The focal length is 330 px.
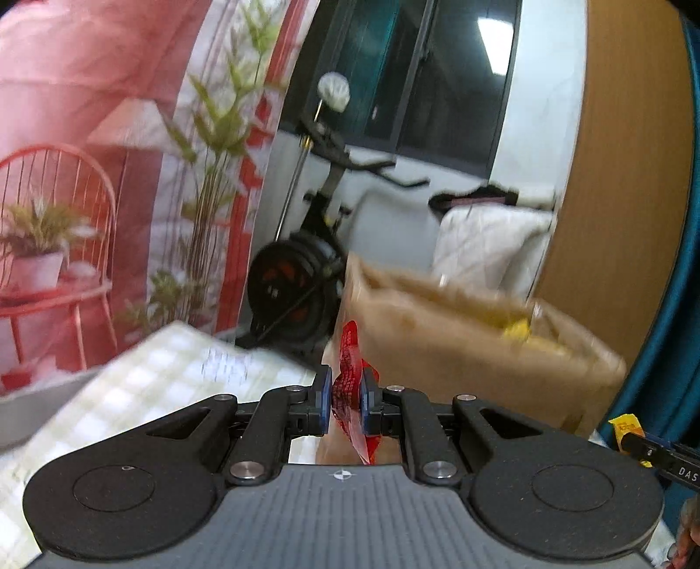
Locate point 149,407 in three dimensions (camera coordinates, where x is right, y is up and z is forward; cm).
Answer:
(-26.2, -14.3, 36.4)

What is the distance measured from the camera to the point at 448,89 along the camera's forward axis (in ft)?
4.289

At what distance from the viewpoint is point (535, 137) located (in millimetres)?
1045

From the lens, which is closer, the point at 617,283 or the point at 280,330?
the point at 617,283

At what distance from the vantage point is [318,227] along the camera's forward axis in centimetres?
127.9

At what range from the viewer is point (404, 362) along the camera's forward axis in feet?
0.758

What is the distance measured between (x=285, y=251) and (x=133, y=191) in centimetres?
73.1

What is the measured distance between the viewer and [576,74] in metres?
0.871

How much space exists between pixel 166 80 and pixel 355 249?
3.648 feet

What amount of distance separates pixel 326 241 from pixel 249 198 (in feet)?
1.211

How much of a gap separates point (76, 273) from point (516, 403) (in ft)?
2.957

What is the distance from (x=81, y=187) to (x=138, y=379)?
19.80 inches

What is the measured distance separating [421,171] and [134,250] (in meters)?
1.136

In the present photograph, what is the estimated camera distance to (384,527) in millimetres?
46

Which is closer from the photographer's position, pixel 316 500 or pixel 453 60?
pixel 316 500

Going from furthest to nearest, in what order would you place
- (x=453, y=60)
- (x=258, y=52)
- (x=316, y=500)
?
(x=453, y=60) → (x=258, y=52) → (x=316, y=500)

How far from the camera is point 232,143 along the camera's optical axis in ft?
2.846

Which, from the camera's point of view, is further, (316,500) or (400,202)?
(400,202)

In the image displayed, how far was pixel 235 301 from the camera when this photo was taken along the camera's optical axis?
1155 mm

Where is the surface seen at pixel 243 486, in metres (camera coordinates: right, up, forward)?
(-0.021, -0.037, 0.056)

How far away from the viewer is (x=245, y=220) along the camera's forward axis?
104.8 cm

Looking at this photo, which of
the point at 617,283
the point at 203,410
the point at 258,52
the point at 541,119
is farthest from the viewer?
the point at 541,119

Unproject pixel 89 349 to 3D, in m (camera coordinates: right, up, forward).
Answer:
(-0.712, -0.140, 0.703)
